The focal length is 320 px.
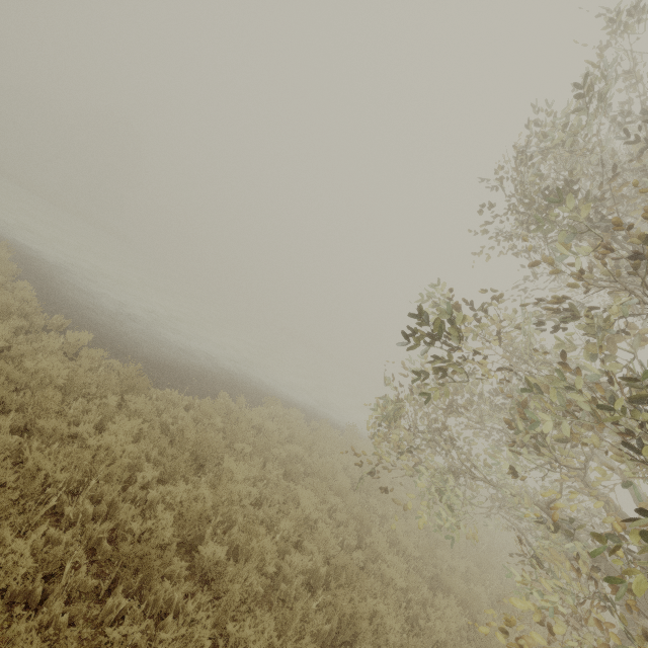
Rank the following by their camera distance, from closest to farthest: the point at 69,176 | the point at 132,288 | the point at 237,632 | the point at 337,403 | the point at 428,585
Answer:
the point at 237,632 < the point at 428,585 < the point at 132,288 < the point at 337,403 < the point at 69,176

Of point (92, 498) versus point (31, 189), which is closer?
point (92, 498)

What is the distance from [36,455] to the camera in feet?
13.3

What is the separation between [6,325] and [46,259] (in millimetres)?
10854

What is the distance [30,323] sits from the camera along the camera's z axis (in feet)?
27.2

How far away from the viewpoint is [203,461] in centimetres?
679

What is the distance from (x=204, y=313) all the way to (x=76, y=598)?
27.5 metres

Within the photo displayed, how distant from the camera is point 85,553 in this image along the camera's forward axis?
3.94m

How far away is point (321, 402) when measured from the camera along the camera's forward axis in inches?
816

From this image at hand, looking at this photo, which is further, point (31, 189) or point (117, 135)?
point (117, 135)

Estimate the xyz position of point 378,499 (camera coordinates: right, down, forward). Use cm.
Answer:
(163, 529, 977)

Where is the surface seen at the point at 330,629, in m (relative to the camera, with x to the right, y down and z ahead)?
(0.09, 4.36, 4.63)

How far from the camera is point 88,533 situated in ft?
12.9

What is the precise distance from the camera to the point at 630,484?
9.68 feet

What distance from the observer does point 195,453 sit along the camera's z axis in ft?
22.1

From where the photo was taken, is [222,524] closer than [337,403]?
Yes

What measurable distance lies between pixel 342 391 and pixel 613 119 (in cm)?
2935

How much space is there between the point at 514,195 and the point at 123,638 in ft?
25.3

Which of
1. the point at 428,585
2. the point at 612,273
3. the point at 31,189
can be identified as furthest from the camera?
the point at 31,189

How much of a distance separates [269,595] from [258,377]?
42.3ft

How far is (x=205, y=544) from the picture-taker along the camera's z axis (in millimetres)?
4844
